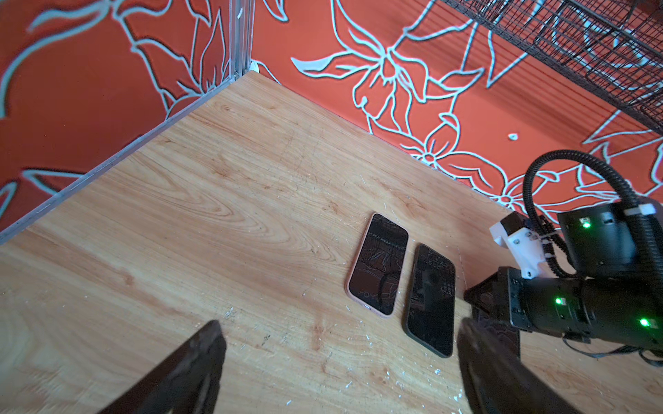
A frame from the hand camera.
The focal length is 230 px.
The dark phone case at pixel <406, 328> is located 25.9 cm from the end effector's fingertips.
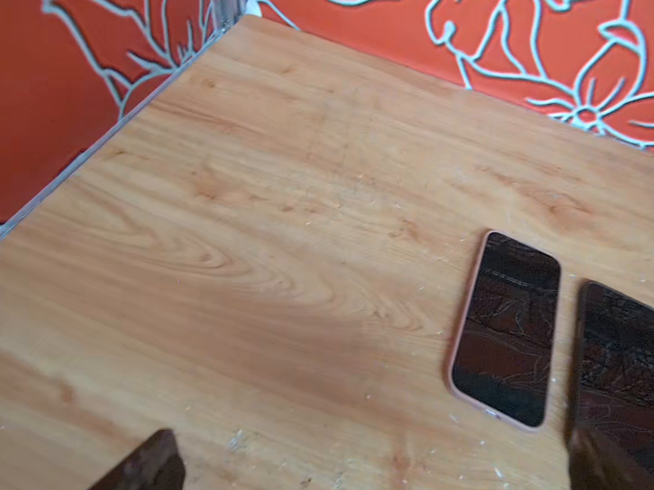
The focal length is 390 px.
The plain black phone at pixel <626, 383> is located 28.7 cm from the end effector's fingertips.
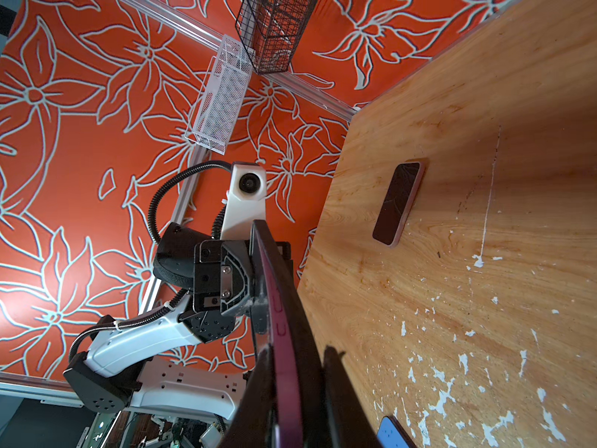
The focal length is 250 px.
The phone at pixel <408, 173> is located 43.4 cm from the end effector's fingertips.
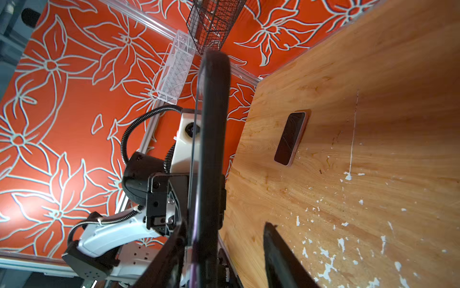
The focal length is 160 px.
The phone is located 42.4 cm from the end effector's fingertips.
